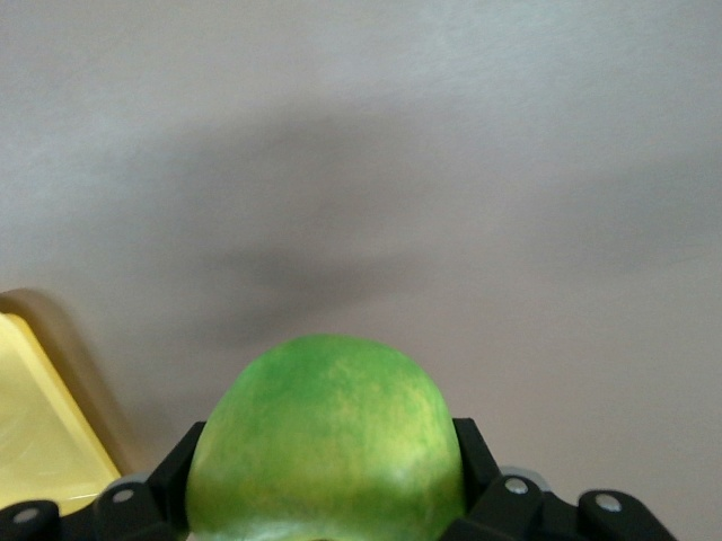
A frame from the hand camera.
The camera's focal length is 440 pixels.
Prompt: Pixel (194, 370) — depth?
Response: Somewhere near 40 cm.

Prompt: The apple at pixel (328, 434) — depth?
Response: Somewhere near 11 cm.

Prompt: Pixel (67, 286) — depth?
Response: Somewhere near 37 cm.

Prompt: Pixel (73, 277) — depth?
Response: Somewhere near 37 cm.

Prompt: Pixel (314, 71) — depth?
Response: Somewhere near 29 cm.

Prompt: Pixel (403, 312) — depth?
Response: Somewhere near 36 cm.

